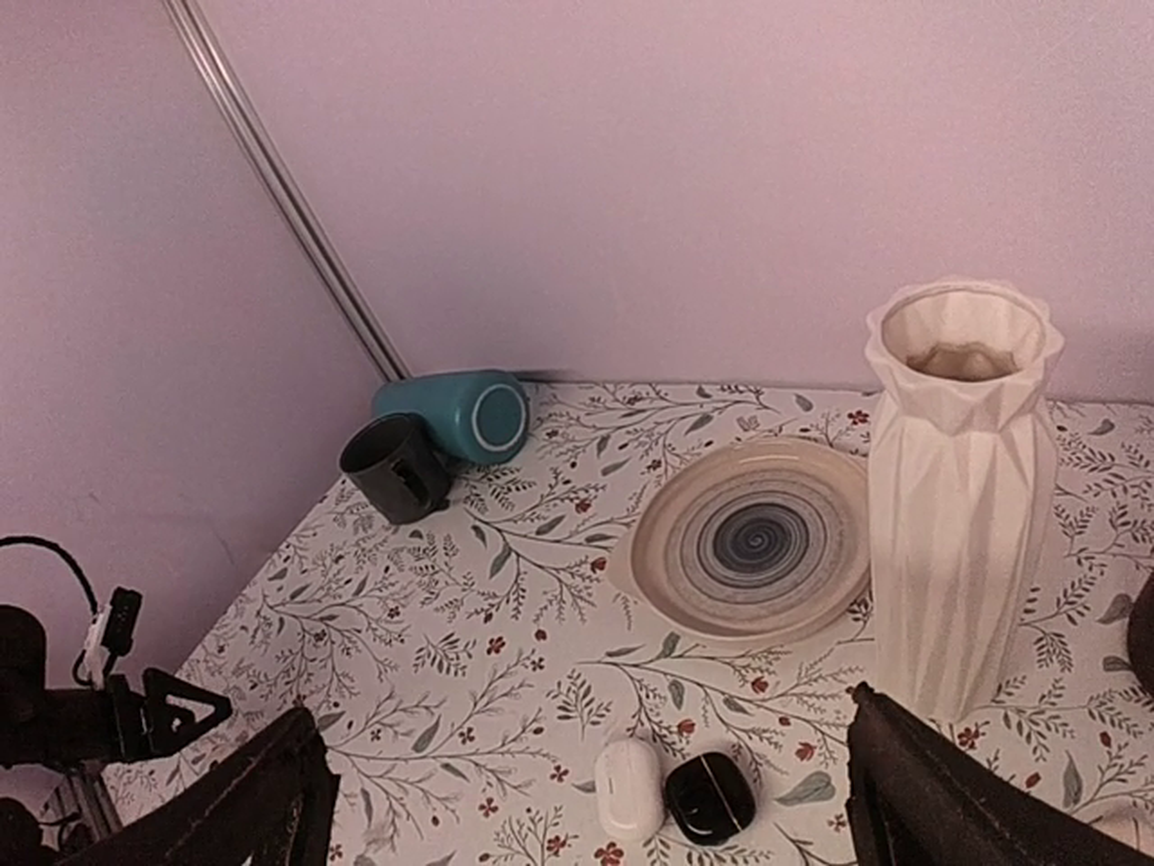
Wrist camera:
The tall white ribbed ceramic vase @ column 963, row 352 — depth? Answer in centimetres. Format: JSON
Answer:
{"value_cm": 20.1}
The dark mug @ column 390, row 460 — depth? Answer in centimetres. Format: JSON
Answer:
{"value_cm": 57.4}
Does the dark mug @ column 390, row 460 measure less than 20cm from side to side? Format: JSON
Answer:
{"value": true}
